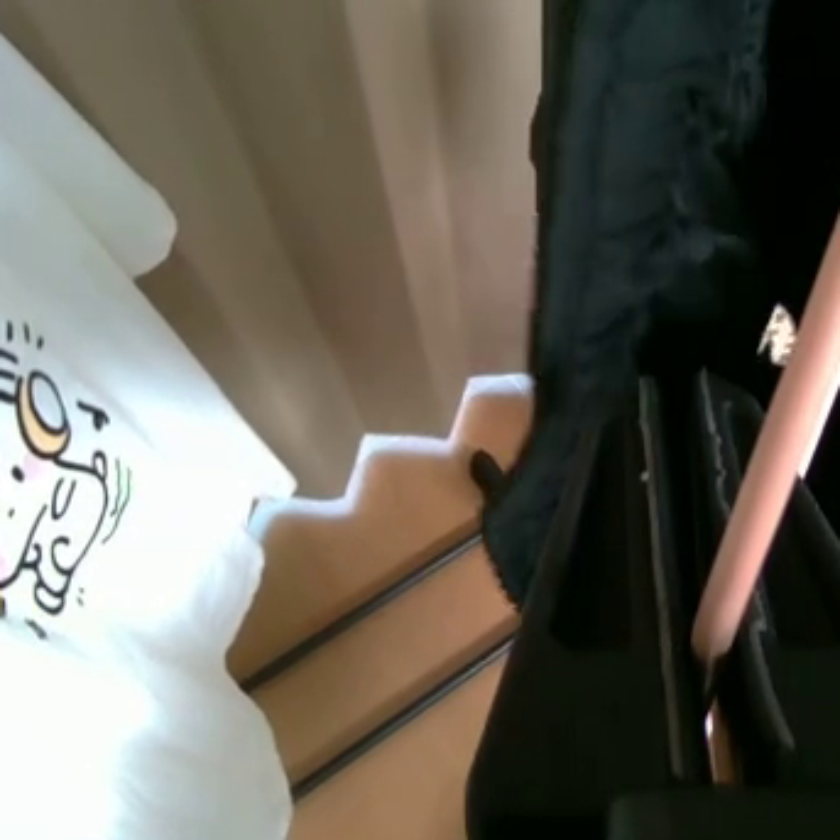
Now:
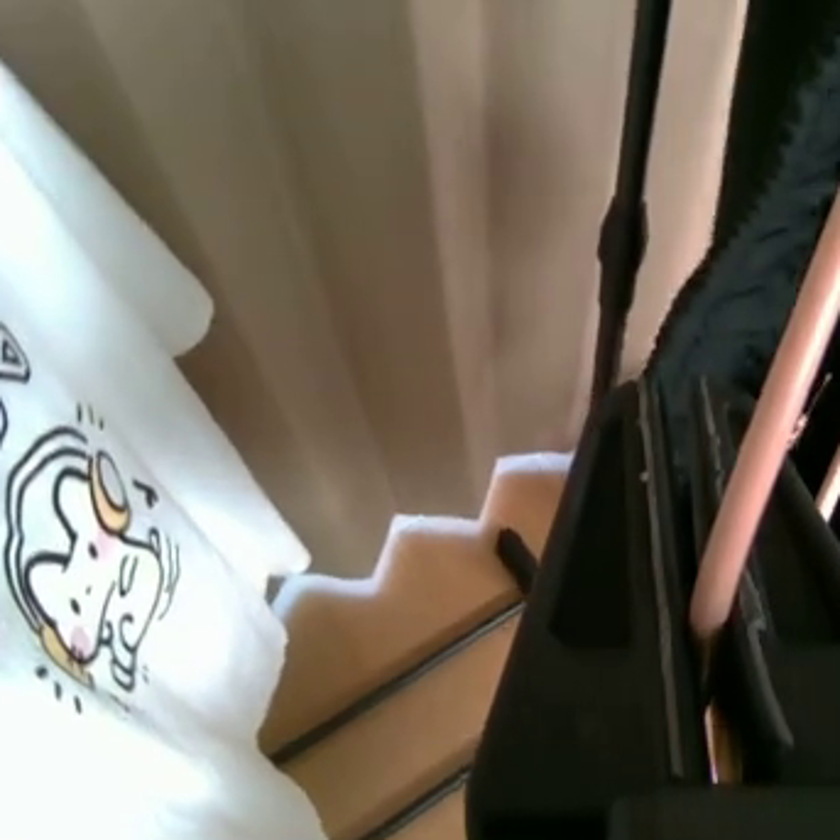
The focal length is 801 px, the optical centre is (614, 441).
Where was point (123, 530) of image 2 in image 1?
[59, 452]
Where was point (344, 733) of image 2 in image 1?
[323, 652]
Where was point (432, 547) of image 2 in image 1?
[404, 467]
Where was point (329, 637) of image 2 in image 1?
[303, 559]
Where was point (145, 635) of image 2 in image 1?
[84, 557]
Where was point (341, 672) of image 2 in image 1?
[318, 593]
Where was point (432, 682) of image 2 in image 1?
[409, 601]
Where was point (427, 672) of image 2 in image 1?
[403, 592]
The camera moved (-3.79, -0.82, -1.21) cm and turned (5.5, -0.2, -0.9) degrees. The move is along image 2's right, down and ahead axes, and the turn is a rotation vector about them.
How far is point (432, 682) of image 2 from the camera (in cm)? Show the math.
In image 1: (409, 601)
Lens distortion: small
Corrected for the turn = (409, 601) rotated by (-5.5, 0.2, 0.9) degrees = (404, 679)
Shift in x = 404 − 432 = -28 px
Pixels from centre = 404 − 614 = -210 px
Depth = (focal length × move right − pixels from centre × move ahead) ÷ shift = (801 × (-3.79) − (-210) × (-1.21)) ÷ (-28) = (-3035.79 − 254.1) ÷ (-28) = -3289.89 ÷ (-28) = 117.5 cm
